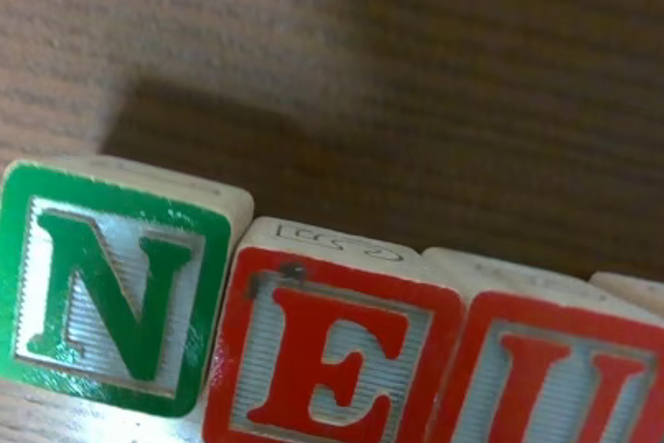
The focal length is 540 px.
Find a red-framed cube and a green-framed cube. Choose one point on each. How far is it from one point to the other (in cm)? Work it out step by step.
Red-framed cube: at (340, 313), depth ≈ 6.6 cm
Green-framed cube: at (121, 229), depth ≈ 6.4 cm
Gap across the image ≈ 2.8 cm
Depth gap = 6.6 - 6.4 = 0.2 cm
Distance = √(gap across the image² + depth gap²) = √(2.8² + 0.2²) = 2.8 cm
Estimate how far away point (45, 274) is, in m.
0.066
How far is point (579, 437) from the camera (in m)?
0.070
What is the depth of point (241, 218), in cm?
7.6
